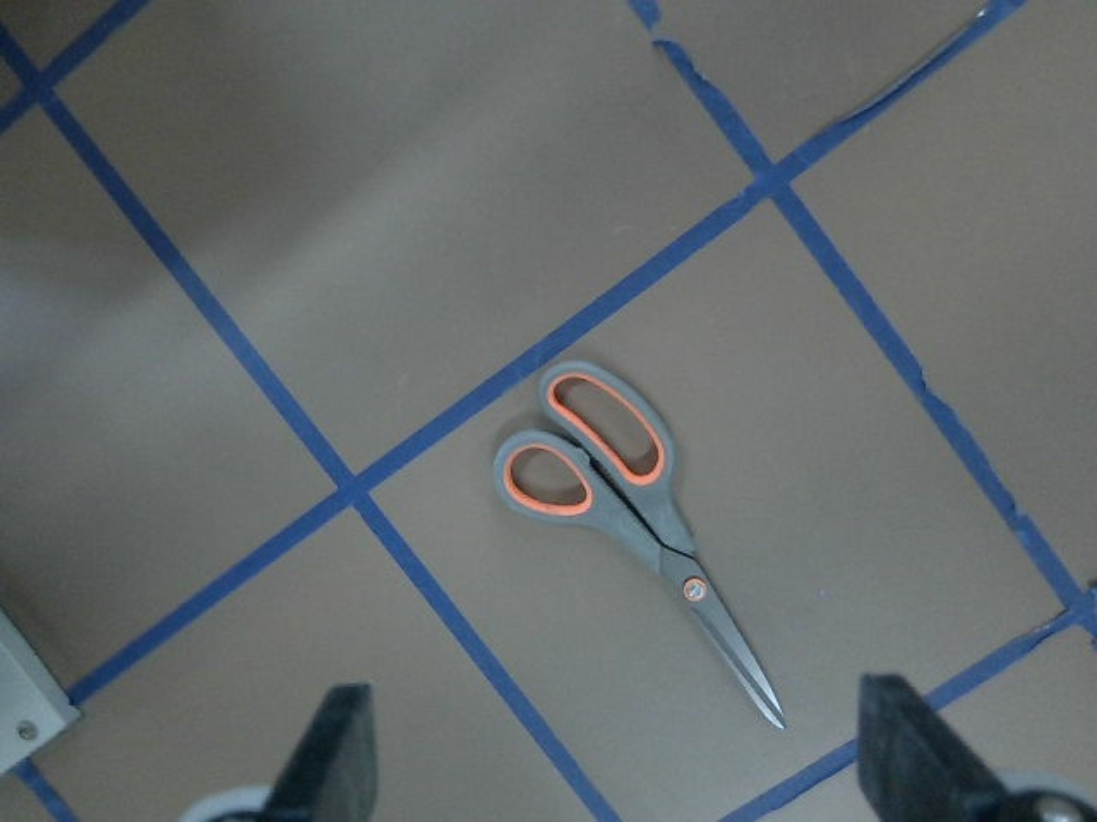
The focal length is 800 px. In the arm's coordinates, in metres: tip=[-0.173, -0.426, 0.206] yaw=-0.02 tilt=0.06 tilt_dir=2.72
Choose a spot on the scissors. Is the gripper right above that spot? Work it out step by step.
Scissors: at (617, 497)
Going straight down, the gripper lands at: (609, 505)
Gap right in the picture ≈ 0.004 m
Gap up in the picture ≈ 0.003 m
Picture right, in the arm's axes = (cos(yaw), sin(yaw)) = (cos(-0.02), sin(-0.02)) = (1.000, -0.020)
Picture up, in the arm's axes = (-sin(yaw), cos(yaw)) = (0.020, 1.000)
Move = gap right × picture right + gap up × picture up = 0.004 × (1.000, -0.020) + 0.003 × (0.020, 1.000) = (0.004, 0.003) m
Goal = tip + move = (-0.173, -0.426) + (0.004, 0.003) = (-0.169, -0.423) m
Distance to move = √(0.004² + 0.003²) = 0.005 m
Lined up (within 0.02 m)? 0.005 < 0.02, so yes
